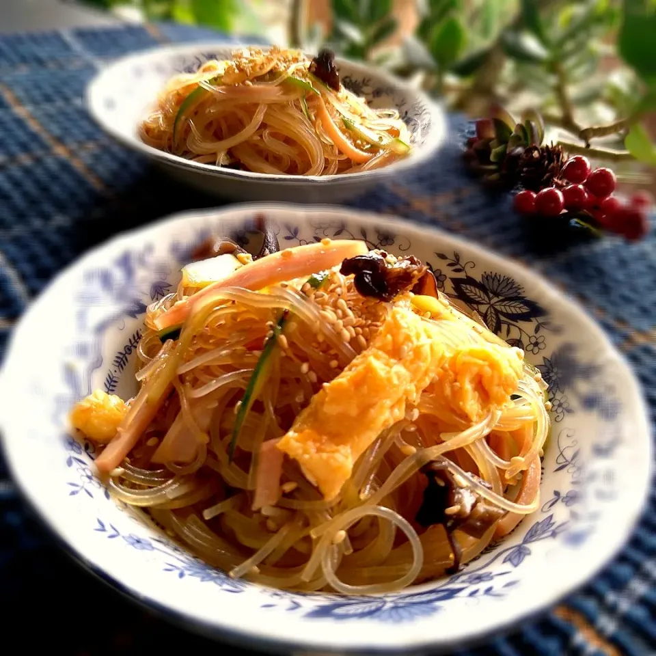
The bowl rim @ (250, 175), the red berry cluster: bigger?

the bowl rim

